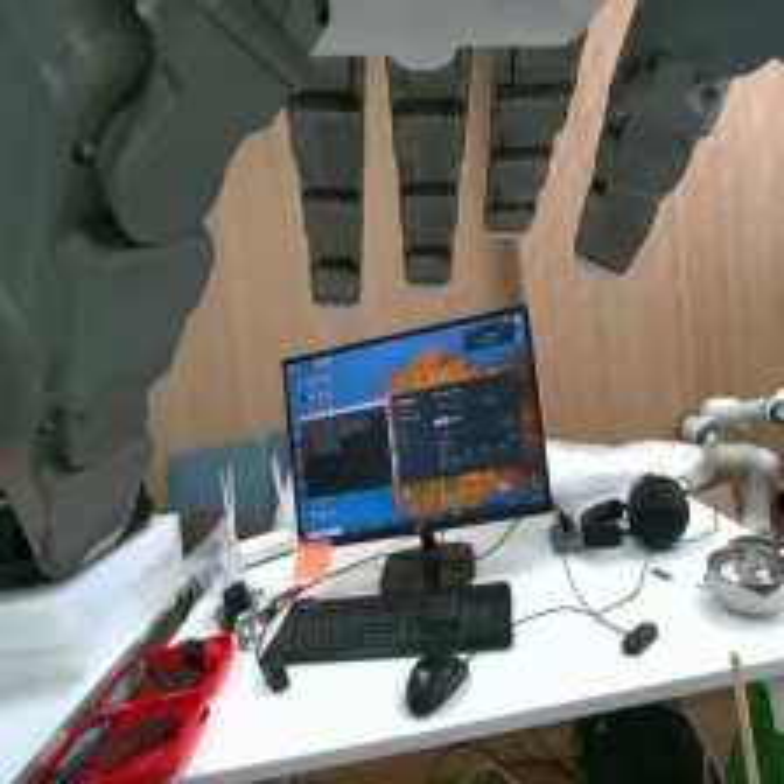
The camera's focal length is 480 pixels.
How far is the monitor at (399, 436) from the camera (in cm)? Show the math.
Physical size ≈ 53.6 cm
Endpoints: (292, 450), (539, 420)
Size in the image = sqrt((539 - 292)^2 + (450 - 420)^2) = 249 px
Depth = focal length * physical size / size in the image = 480 * 53.6 / 249 = 103.3 cm
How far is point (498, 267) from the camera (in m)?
2.715
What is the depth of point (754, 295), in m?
2.583
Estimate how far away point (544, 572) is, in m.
0.963
